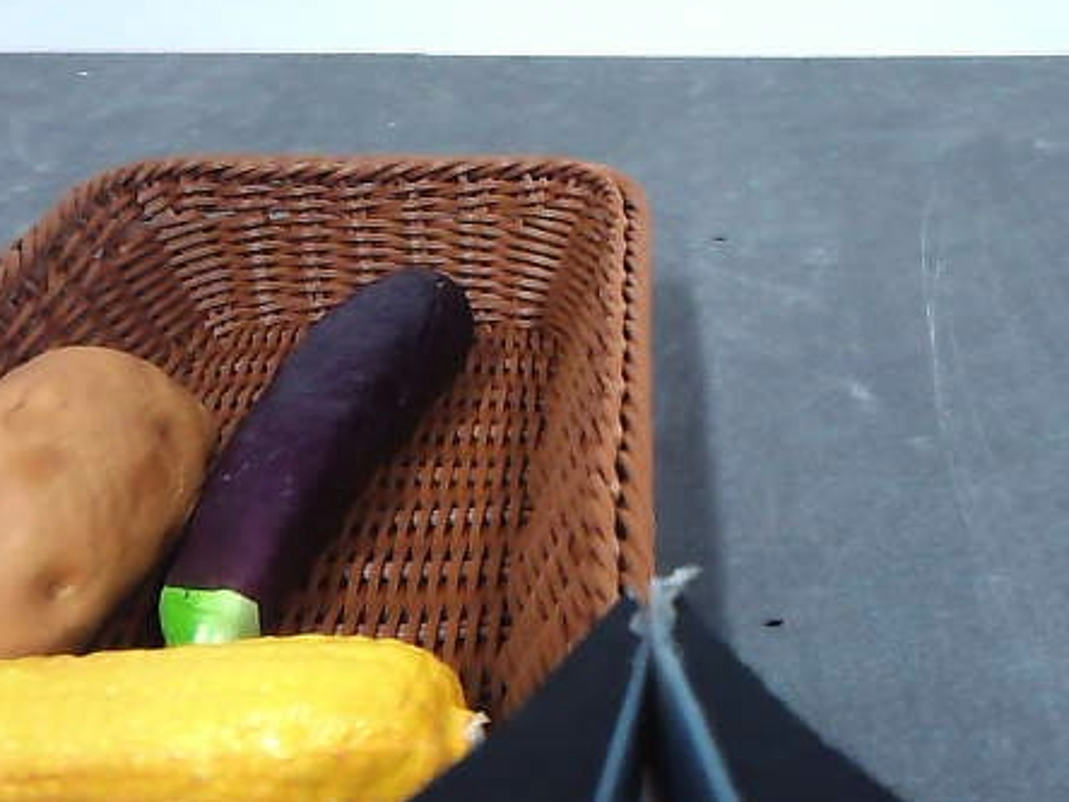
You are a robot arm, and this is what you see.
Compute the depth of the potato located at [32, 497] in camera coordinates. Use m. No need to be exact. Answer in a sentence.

The potato located at [32, 497] lies at roughly 0.23 m from the camera.

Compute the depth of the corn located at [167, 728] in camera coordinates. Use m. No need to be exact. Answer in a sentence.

The corn located at [167, 728] lies at roughly 0.20 m from the camera.

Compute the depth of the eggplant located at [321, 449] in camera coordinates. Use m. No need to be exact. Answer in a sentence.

The eggplant located at [321, 449] lies at roughly 0.29 m from the camera.

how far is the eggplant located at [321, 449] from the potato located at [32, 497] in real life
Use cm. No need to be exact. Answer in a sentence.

Taking depth into account, the potato located at [32, 497] and the eggplant located at [321, 449] are 7 cm apart.

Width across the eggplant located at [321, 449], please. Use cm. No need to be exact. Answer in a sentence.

To grasp the eggplant located at [321, 449], the gripper must open about 4 cm.

